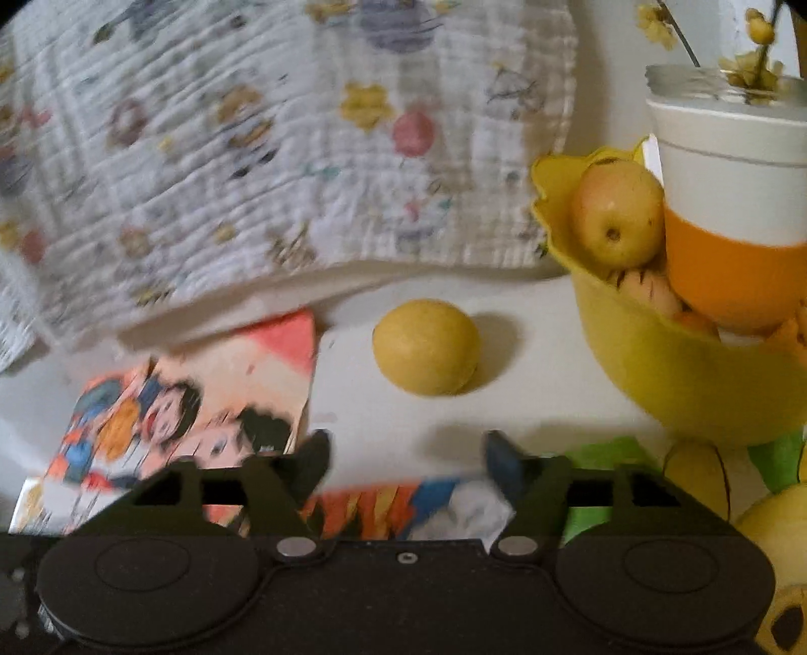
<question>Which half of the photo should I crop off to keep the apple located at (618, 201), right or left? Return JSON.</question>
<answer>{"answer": "left"}</answer>
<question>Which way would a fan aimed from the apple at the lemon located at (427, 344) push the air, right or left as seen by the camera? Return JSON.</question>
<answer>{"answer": "left"}</answer>
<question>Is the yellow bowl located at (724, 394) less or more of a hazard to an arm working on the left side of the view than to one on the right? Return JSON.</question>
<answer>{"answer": "less"}</answer>
